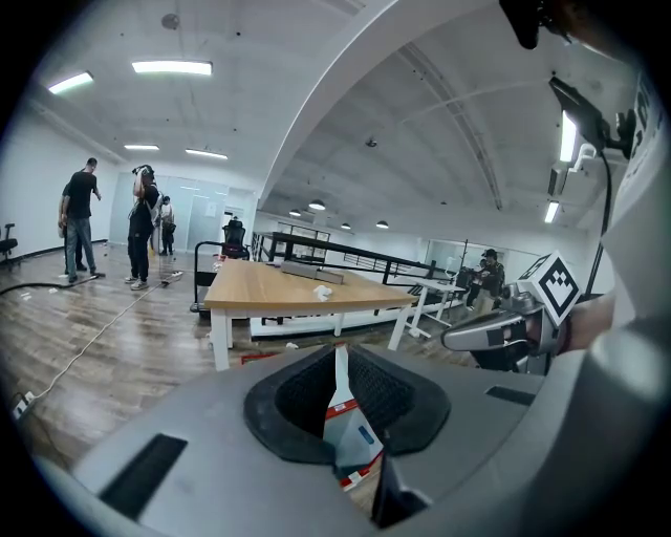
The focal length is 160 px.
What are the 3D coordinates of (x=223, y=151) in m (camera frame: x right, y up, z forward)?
(-3.701, 3.770, 3.750)

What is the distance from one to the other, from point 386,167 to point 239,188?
4818mm

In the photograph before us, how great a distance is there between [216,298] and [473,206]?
21.868ft

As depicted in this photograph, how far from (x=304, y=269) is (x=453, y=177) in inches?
183.61

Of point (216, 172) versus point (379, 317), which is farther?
point (216, 172)

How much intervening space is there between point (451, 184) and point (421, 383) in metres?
5.366

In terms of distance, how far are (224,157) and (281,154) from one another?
3.343 metres

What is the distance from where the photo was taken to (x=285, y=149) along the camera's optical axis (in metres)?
1.801

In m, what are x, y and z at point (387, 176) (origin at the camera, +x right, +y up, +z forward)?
(1.475, 2.797, 4.334)

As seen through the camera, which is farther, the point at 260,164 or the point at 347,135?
the point at 260,164

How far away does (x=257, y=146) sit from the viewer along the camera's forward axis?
355.3 cm

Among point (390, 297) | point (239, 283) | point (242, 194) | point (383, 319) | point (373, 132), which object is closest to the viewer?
point (239, 283)

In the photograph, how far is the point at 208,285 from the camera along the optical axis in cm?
128.0

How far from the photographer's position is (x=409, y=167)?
3.572m

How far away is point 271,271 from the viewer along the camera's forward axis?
981 mm

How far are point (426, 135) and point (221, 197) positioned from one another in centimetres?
597.4

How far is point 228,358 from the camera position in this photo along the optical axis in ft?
1.568

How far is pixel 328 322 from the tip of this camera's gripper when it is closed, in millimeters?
1876

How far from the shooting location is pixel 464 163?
8.568 feet

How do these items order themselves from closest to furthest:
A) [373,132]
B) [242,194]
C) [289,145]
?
[289,145]
[373,132]
[242,194]

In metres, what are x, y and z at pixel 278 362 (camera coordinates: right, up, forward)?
(-0.037, -0.057, 0.085)

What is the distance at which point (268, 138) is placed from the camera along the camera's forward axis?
10.574 ft

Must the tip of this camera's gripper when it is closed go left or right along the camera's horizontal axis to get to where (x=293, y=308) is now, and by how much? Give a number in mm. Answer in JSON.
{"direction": "left", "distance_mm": 181}

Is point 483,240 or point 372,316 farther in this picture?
point 483,240

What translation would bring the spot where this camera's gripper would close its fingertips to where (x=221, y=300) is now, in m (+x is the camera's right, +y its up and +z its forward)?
(-0.378, -0.048, 0.321)

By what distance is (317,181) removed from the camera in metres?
5.617

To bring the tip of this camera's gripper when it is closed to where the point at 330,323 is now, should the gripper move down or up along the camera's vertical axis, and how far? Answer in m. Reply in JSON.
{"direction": "down", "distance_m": 0.615}
